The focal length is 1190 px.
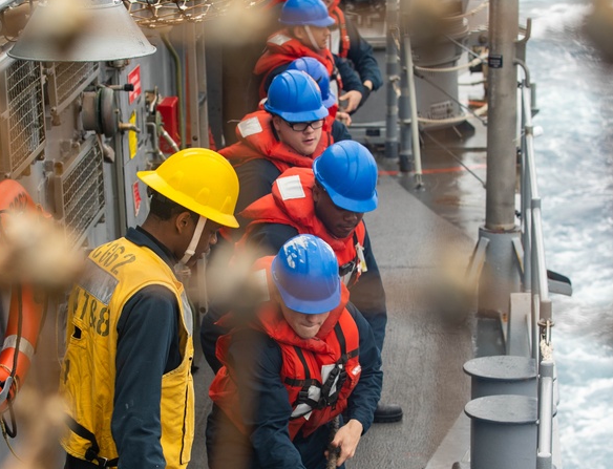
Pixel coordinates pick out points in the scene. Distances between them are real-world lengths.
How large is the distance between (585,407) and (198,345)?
3.53 m

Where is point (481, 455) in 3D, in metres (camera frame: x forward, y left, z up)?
(4.69, -0.69, -0.88)

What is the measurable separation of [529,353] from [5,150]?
113 inches

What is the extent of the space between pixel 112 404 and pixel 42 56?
3.23 feet

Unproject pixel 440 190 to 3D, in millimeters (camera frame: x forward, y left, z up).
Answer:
(10428, -1170, 385)

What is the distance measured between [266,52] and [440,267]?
530cm

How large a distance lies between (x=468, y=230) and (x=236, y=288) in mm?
5598

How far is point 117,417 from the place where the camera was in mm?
3260

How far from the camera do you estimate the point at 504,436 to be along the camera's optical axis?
459 centimetres

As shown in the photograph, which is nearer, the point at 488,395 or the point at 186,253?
the point at 186,253

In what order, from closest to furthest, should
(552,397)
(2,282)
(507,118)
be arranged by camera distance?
1. (2,282)
2. (552,397)
3. (507,118)

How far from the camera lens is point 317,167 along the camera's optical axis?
15.0 ft

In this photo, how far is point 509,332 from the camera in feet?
19.8

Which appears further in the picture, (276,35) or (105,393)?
(276,35)

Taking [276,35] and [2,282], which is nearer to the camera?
[2,282]

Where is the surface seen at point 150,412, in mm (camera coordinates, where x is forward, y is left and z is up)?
(3236, 422, -484)

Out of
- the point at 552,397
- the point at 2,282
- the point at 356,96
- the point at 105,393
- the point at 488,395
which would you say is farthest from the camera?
the point at 356,96

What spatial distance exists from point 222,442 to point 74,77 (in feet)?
6.98

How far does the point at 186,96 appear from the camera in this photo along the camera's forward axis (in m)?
8.08

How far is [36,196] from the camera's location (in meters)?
4.87

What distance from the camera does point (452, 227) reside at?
9.30 metres

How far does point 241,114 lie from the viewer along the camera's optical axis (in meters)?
8.70

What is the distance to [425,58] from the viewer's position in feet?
4.87
